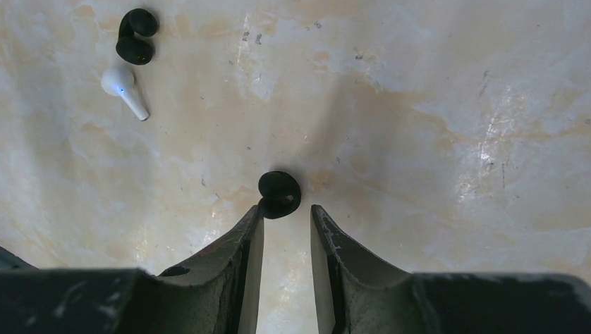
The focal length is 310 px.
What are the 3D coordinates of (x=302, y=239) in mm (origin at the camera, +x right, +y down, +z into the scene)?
(4, 41, 173)

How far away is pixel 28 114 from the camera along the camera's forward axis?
0.216 m

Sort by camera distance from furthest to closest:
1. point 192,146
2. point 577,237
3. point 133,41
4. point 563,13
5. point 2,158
point 2,158 → point 192,146 → point 133,41 → point 577,237 → point 563,13

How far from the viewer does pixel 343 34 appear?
0.418 ft

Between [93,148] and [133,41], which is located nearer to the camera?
[133,41]

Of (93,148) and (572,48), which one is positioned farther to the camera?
(93,148)

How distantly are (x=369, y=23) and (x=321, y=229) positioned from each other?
0.084 metres

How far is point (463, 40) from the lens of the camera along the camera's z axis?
0.374ft

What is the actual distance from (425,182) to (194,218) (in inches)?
5.49

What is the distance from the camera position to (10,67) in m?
0.205

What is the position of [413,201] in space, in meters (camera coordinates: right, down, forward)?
(0.055, 0.016, 0.143)

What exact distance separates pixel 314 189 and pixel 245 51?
0.076 m

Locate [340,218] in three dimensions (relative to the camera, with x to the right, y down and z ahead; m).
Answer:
(0.023, 0.027, 0.159)

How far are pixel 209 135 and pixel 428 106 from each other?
0.112 meters

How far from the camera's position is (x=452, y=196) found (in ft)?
0.445

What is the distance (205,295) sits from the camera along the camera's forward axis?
0.048m

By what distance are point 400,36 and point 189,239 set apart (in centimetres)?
17.3

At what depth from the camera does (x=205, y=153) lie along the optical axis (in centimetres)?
17.4

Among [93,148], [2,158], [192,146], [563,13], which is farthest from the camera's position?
[2,158]

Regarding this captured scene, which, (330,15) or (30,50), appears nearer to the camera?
(330,15)

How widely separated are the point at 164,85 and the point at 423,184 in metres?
0.143

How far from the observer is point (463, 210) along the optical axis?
136 millimetres

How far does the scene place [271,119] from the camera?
6.01 inches
